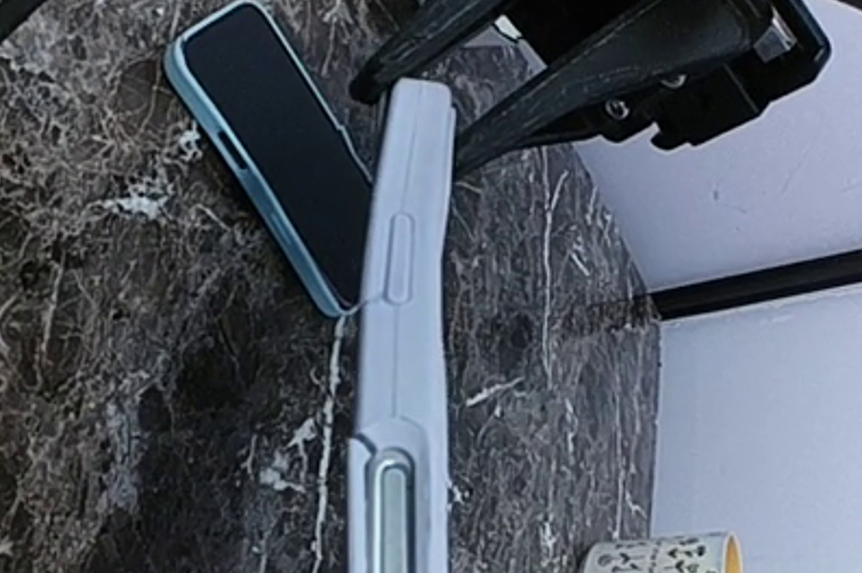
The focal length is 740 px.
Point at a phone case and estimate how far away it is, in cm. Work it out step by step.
Position in the image: (400, 452)
Endpoints: (350, 458), (446, 459)
Size in the image = sqrt((446 - 350)^2 + (459 - 458)^2) = 96 px
Physical size: about 1.2 cm
Distance = focal length * physical size / size in the image = 740 * 1.2 / 96 = 9.2 cm
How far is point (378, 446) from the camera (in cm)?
9.1
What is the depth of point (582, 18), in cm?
18.1
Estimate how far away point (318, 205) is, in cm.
34.0
